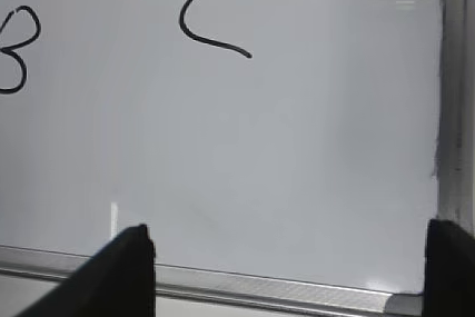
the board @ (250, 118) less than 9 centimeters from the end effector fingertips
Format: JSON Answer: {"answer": false}
